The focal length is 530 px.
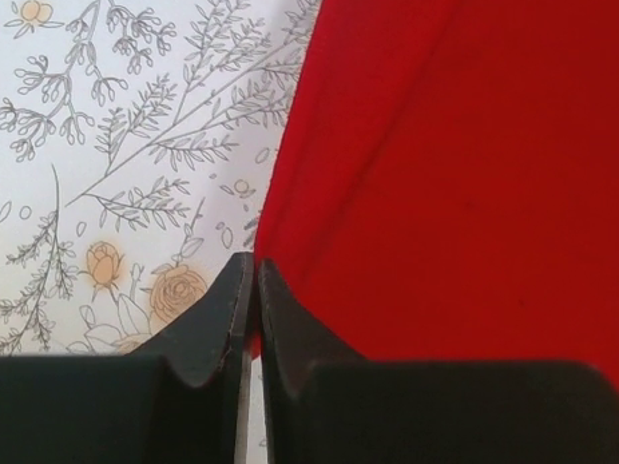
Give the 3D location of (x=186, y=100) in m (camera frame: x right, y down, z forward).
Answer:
(-0.057, -0.060, 0.235)

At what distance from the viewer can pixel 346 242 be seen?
0.673ft

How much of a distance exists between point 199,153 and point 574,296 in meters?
0.161

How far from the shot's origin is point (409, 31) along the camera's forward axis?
198 millimetres

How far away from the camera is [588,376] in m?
0.036

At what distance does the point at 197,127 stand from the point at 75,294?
0.096 meters

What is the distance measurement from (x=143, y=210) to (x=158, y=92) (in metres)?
0.055

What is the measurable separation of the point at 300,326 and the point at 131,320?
0.530 ft

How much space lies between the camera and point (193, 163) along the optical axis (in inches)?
9.20

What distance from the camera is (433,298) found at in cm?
20.5

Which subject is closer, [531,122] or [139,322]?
[531,122]

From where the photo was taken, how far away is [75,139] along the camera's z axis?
0.239 meters

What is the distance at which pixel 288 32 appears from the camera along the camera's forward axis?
23.3 centimetres

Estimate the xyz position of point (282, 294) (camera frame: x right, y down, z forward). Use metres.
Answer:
(-0.006, 0.013, 0.111)

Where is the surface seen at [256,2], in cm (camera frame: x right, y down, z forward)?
(-2.5, -10.6, 23.5)

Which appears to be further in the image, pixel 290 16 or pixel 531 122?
pixel 290 16

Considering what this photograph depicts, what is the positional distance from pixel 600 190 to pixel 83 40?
0.763 ft

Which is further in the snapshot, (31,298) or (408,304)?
(31,298)

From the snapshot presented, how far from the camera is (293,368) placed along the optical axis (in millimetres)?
74

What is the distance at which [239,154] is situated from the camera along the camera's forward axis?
0.232 m

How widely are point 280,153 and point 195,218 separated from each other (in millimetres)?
52
